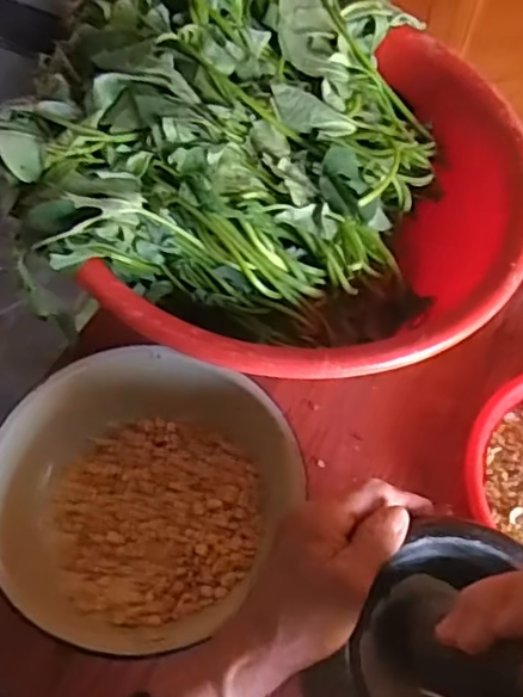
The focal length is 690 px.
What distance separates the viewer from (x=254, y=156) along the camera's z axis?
0.457 metres

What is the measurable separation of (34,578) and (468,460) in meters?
0.297

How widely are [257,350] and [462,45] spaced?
0.575m

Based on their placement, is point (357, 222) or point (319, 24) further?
point (319, 24)

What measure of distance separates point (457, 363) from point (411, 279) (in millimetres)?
78

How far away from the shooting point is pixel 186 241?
45.9cm

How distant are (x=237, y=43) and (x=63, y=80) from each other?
0.413 ft

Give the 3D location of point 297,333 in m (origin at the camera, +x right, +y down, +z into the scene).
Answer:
(0.025, -0.010, 0.468)

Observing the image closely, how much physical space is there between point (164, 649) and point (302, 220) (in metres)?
0.273

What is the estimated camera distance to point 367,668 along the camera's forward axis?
0.379 meters

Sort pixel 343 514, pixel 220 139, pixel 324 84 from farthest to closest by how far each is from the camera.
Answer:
1. pixel 324 84
2. pixel 220 139
3. pixel 343 514

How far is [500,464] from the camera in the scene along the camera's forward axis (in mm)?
488

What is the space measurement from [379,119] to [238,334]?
215 mm

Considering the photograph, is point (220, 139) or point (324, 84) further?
point (324, 84)

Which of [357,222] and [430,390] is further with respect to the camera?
[430,390]

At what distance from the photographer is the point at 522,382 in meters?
0.524

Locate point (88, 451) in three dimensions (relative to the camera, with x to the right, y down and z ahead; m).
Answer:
(-0.118, 0.071, 0.474)

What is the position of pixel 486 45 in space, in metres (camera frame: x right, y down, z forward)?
(0.257, -0.346, 0.802)

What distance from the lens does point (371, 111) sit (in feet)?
1.788

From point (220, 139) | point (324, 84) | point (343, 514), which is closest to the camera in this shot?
point (343, 514)

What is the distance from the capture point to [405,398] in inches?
20.94

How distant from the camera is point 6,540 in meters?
0.404

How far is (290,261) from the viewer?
0.459m
